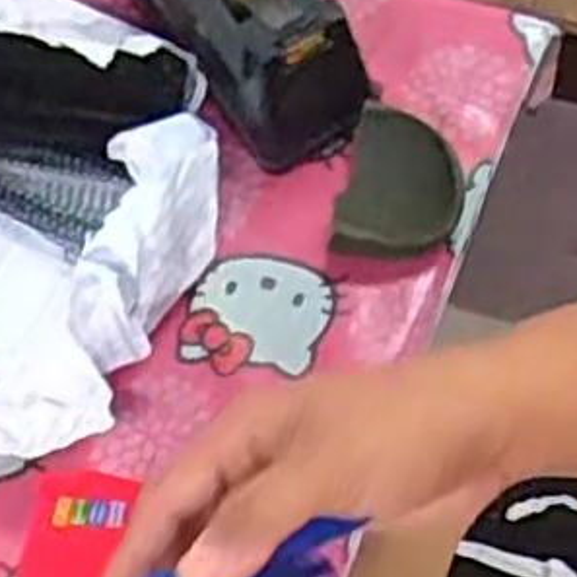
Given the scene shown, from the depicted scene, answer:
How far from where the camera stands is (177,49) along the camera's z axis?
73.9 cm

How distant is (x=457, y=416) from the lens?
1.324 ft

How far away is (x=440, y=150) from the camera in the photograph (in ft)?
2.277

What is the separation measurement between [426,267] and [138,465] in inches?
7.25

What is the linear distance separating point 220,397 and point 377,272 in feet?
0.352

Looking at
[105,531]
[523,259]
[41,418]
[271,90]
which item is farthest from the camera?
[523,259]

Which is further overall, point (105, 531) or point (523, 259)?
point (523, 259)

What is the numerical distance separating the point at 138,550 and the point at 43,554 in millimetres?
131

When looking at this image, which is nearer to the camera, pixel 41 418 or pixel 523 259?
pixel 41 418

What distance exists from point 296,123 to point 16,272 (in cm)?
17.5

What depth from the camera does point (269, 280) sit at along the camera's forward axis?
2.303 feet

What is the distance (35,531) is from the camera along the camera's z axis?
0.553 meters

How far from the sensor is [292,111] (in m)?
0.728

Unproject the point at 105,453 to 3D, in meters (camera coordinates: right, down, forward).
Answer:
(-0.093, 0.085, 0.662)

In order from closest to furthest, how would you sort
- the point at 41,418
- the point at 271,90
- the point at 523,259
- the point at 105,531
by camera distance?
1. the point at 105,531
2. the point at 41,418
3. the point at 271,90
4. the point at 523,259

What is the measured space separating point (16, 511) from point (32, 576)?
12.3 cm

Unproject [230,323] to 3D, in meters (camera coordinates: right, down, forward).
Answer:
(-0.031, 0.019, 0.695)

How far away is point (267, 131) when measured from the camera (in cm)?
73.7

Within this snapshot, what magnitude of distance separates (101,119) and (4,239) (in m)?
0.087

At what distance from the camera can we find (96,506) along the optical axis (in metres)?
0.537

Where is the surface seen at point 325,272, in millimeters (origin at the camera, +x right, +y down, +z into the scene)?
(20, -8, 705)

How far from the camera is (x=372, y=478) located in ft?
1.311
